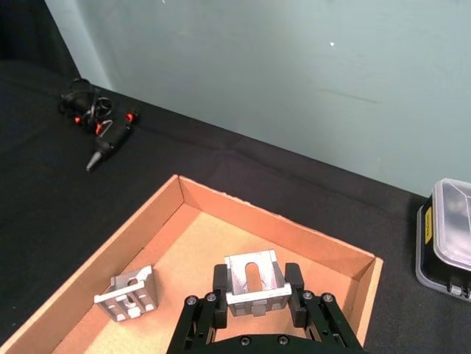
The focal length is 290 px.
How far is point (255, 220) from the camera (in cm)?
27.3
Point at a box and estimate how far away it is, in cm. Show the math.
Pixel: (444, 217)
Endpoints: (443, 179), (443, 292)
Span in the image = 292 - 179 = 113 px
True span: about 10.0 cm
Distance from the camera = focal length * true span / span in the image = 290 * 10.0 / 113 = 25.7 cm
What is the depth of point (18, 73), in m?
0.558
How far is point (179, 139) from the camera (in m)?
0.400
